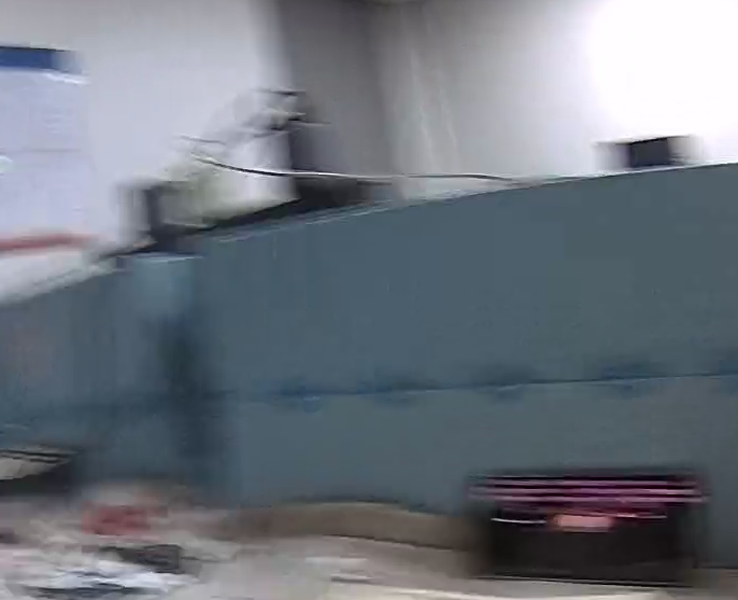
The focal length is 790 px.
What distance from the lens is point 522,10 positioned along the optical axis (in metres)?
4.30

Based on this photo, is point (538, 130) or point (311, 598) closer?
point (311, 598)

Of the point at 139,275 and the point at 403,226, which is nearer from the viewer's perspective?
the point at 403,226

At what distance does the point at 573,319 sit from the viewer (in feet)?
1.83

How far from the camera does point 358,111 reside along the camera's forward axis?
4.37 m

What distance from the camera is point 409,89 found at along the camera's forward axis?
15.368ft

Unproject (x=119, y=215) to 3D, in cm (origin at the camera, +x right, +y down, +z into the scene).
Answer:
(-94.7, -34.5, 300.8)

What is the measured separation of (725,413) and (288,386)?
34.6 cm

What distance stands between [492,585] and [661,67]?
394.9 centimetres

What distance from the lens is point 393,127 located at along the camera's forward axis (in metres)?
4.63

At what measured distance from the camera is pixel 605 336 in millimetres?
550

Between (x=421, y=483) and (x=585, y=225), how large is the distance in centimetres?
23.3

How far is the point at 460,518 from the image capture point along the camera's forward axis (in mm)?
600

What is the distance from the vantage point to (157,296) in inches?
29.63

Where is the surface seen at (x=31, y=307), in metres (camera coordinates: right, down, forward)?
(-0.390, 0.000, 0.882)

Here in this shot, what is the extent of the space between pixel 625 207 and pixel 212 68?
3.25 metres

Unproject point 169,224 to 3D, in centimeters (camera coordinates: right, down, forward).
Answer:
(-22.1, -8.8, 88.6)

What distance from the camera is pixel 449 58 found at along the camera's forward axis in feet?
14.90

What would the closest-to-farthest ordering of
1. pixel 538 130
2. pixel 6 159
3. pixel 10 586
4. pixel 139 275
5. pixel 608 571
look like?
pixel 608 571 < pixel 10 586 < pixel 139 275 < pixel 6 159 < pixel 538 130

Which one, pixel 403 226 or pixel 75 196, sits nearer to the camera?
pixel 403 226

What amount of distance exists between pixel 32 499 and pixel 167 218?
350mm

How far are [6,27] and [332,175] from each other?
253.3 centimetres

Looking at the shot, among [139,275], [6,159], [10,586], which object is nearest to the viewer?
[10,586]
